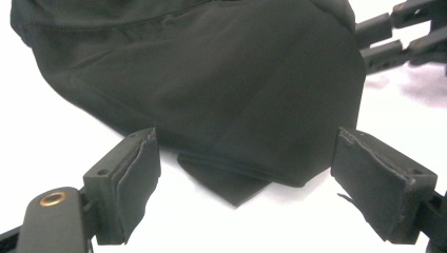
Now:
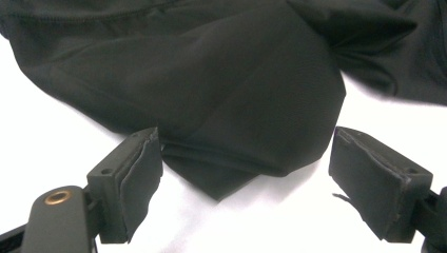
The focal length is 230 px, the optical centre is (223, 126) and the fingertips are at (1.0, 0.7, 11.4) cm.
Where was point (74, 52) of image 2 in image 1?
[92, 60]
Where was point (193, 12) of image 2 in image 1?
[207, 19]
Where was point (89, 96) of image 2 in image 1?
[106, 106]
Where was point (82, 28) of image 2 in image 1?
[100, 37]
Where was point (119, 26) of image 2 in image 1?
[136, 32]
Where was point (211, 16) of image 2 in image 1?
[225, 19]
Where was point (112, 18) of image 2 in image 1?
[128, 25]
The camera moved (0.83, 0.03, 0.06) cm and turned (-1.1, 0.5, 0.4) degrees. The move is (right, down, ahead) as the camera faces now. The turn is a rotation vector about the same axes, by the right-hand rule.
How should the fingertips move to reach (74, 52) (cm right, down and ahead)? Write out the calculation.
In image 1: (92, 60)
Lens distortion: small, but the parallax is too slight for a reliable depth
Depth by eye ≈ 15.4 cm
Right of the camera ≈ -10.1 cm
Down from the camera ≈ -5.1 cm
Offset = (right, down, depth) − fingertips = (-10.1, -5.1, 15.4) − (1.0, 0.7, 11.4) = (-11.1, -5.8, 4.0) cm
Between the fingers? no
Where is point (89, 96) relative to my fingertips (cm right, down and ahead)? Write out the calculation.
In image 1: (106, 106)
Lens distortion: small
Corrected for the turn = (106, 106) rotated by (1.1, -0.5, -0.4) degrees = (103, 102)
Shift in x = 103 − 89 = 14 px
Pixels from centre = 103 − 223 = -120 px
Depth = (focal length × move right − pixels from centre × move ahead) / shift = (230 × 0.83 − (-120) × 0.06) / 14 = (190.9 − (-7.2)) / 14 = 198.1 / 14 = 14.2 cm
Right of the camera = (x − centre x) × depth / focal length = (89 − 223) × 14.2 / 230 = -8.3 cm
Down from the camera = (y − centre y) × depth / focal length = (96 − 126) × 14.2 / 230 = -1.9 cm
Offset = (right, down, depth) − fingertips = (-8.3, -1.9, 14.2) − (1.0, 0.7, 11.4) = (-9.3, -2.6, 2.8) cm
Between the fingers? no
